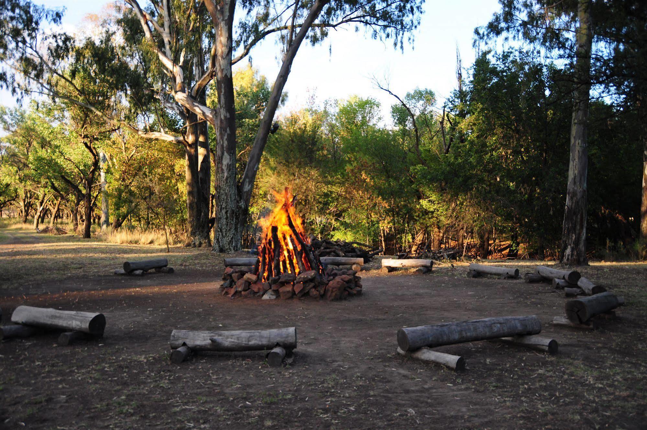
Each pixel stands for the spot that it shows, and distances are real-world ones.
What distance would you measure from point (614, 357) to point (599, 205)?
53.7 ft

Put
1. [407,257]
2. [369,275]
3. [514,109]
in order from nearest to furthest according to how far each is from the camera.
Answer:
[369,275]
[407,257]
[514,109]

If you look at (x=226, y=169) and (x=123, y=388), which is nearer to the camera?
(x=123, y=388)

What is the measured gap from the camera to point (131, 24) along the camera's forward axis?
24.0 m

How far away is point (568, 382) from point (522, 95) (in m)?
15.0

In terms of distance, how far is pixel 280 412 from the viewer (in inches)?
170

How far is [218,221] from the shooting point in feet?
64.0

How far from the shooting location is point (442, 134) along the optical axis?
24672 millimetres

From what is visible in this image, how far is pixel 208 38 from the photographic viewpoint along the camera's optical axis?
24.0 meters

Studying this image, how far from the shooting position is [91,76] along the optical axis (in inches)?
1032

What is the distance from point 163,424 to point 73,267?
12338 millimetres

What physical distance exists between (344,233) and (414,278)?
1747 centimetres

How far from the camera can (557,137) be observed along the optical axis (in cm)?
2075

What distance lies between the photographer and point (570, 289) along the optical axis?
1019 cm

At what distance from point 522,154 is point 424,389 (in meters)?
18.3

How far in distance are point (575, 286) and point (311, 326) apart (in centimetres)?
621

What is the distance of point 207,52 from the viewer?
78.6 ft

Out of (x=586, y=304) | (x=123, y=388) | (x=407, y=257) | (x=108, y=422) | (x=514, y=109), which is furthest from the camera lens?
(x=514, y=109)

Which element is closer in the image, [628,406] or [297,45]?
[628,406]

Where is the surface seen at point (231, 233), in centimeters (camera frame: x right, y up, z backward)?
(-349, -69, -1941)

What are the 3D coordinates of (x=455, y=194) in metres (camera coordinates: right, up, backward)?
(5.76, 0.91, -22.23)

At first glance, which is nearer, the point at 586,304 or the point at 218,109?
the point at 586,304

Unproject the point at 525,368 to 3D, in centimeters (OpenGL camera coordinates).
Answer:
(218, -166, -550)
